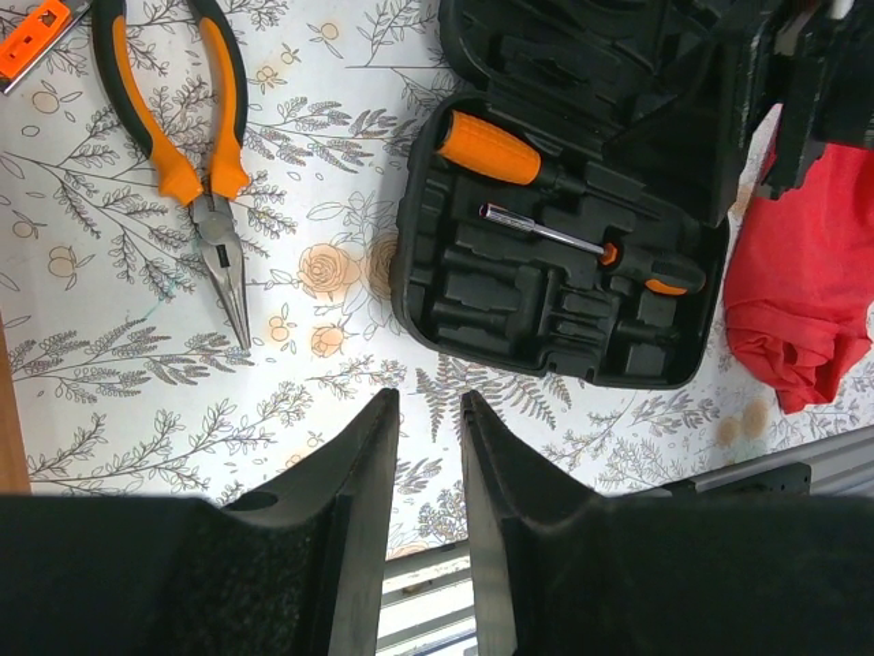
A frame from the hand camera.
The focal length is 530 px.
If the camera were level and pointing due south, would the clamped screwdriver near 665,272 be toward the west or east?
west
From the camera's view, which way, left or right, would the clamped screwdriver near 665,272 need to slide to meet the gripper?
left
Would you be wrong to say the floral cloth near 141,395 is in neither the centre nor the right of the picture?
no
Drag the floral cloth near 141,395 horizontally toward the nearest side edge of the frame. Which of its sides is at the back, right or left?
right
